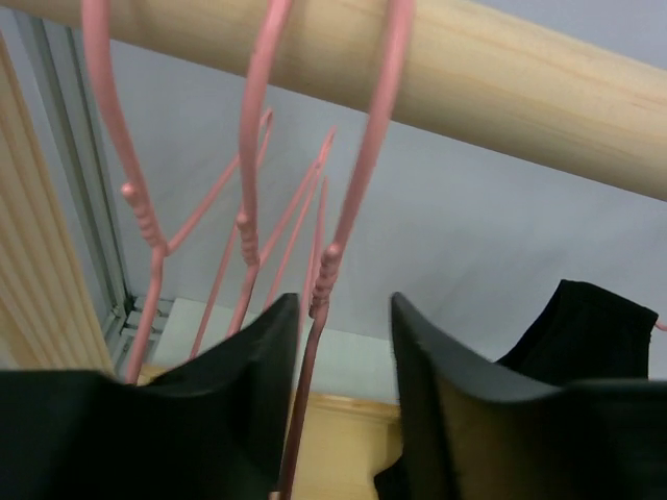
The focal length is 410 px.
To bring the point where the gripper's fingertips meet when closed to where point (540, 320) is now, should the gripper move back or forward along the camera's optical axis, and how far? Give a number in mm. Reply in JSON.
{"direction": "forward", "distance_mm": 232}

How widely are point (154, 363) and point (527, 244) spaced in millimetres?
527

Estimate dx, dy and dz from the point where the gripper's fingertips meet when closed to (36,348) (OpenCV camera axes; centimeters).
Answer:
(-13.1, 2.3, 2.4)

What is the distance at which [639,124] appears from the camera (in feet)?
0.281

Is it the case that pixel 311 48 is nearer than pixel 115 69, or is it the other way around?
pixel 311 48

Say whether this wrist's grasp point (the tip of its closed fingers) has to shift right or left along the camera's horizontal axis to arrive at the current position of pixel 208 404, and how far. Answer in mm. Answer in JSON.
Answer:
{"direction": "left", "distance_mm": 18}

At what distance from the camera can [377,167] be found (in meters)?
0.424

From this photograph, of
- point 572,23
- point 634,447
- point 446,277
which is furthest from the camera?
point 446,277

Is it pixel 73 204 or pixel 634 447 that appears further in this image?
pixel 73 204

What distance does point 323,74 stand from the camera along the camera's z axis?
0.079 meters

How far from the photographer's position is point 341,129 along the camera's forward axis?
0.392 metres

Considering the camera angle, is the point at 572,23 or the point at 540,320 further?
the point at 540,320

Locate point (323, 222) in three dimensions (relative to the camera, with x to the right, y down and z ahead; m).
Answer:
(-0.018, -0.034, 0.484)

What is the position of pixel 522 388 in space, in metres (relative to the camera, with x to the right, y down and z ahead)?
(0.017, 0.013, 0.038)

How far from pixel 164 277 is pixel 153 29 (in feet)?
1.908

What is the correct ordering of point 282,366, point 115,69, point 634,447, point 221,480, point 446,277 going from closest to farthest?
point 634,447 < point 221,480 < point 282,366 < point 115,69 < point 446,277

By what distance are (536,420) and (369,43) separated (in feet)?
0.220

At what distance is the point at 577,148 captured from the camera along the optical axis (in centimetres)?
9.0

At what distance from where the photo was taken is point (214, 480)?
63mm

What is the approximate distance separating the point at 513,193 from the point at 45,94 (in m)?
0.456

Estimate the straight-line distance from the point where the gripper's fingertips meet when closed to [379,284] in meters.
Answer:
0.436

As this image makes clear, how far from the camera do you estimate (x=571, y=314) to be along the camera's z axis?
0.350m

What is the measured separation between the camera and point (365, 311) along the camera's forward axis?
0.638 m

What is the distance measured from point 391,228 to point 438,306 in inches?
7.21

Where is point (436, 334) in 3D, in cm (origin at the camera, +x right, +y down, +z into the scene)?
(2.4, 2.1, 10.1)

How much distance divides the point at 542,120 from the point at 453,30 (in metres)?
0.027

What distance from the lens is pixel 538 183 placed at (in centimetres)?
42.6
